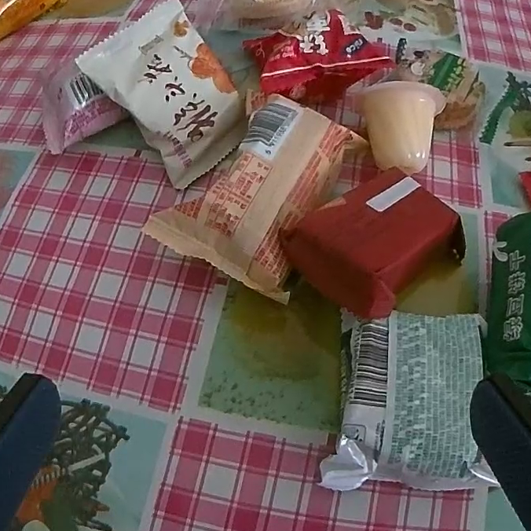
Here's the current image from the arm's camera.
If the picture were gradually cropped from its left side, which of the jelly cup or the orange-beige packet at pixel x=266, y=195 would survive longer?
the jelly cup

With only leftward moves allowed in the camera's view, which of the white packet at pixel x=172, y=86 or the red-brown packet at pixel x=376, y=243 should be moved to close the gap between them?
the red-brown packet

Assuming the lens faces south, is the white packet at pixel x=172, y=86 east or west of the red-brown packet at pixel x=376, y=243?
east

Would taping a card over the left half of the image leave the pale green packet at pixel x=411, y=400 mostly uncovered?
yes

